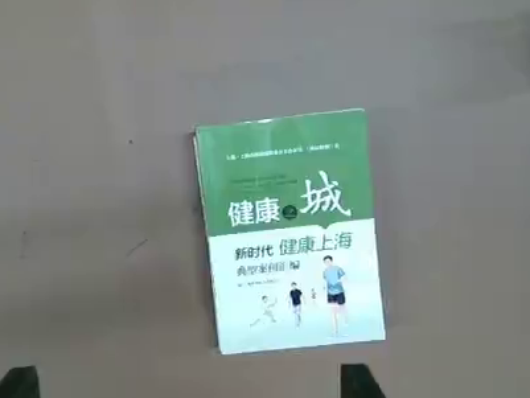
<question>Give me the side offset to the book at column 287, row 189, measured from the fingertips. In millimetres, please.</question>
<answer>73 millimetres right</answer>
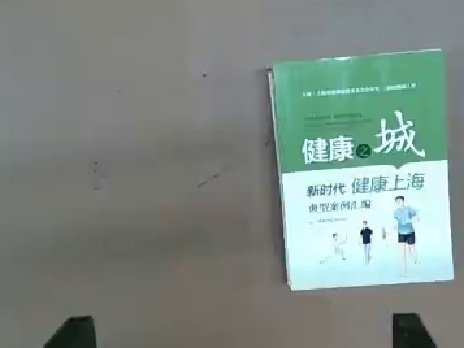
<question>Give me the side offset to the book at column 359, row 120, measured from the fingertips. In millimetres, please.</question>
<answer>92 millimetres right</answer>
